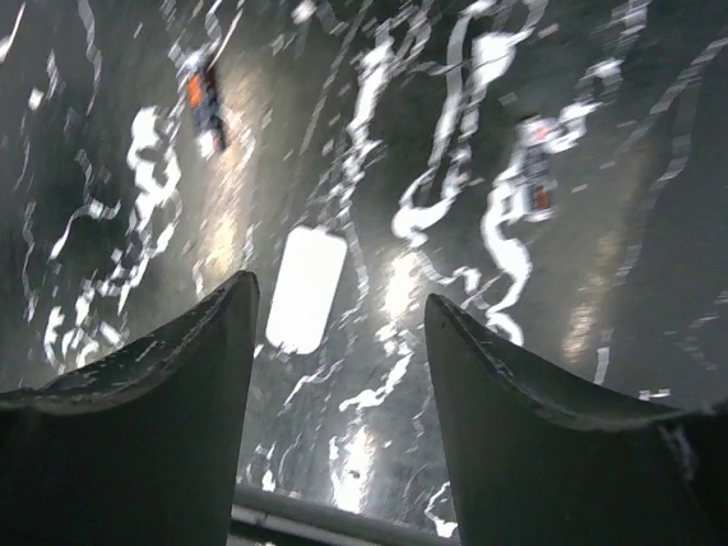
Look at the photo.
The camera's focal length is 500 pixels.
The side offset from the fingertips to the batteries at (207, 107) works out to 58 millimetres to the left.
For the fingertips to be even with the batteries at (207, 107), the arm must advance 106 millimetres.
